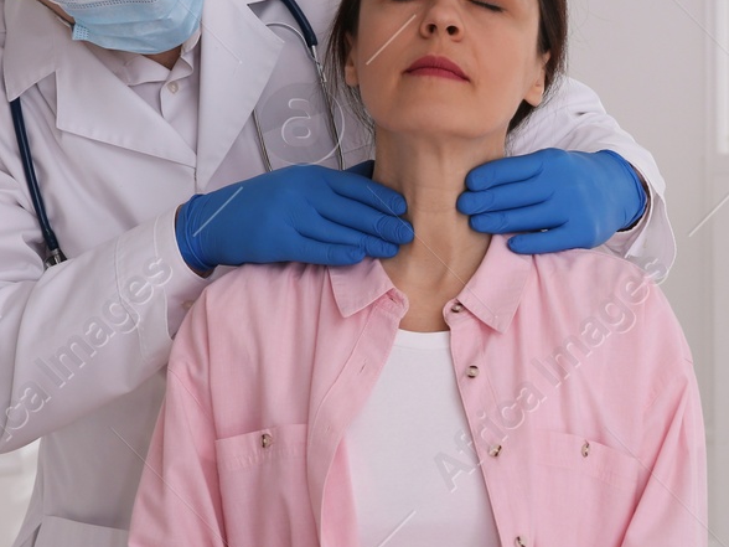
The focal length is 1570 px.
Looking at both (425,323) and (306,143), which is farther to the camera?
(306,143)

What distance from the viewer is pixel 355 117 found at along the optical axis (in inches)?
69.2

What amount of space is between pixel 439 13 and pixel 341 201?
0.66 feet

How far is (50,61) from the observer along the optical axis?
1680 millimetres

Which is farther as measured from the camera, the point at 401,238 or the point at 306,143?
the point at 306,143

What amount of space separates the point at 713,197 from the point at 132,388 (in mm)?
1649

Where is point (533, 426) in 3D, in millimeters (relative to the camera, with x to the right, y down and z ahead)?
(154, 139, 1418)

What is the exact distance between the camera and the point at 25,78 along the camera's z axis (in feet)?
5.51

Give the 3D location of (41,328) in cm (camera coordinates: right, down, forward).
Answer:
(-31, 5, 155)

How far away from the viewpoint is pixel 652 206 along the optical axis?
167 cm

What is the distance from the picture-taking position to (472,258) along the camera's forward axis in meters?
1.53

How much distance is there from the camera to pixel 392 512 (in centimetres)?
140

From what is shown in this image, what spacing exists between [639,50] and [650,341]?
6.76 feet

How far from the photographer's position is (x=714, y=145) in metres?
3.34

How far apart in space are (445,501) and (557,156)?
0.38m

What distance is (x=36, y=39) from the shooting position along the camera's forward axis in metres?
1.69

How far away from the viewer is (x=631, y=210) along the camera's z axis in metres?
1.64

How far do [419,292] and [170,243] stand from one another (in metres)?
0.25

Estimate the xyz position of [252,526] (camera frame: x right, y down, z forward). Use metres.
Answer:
(-0.10, 0.24, 1.47)

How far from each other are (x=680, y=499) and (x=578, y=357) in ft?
0.53
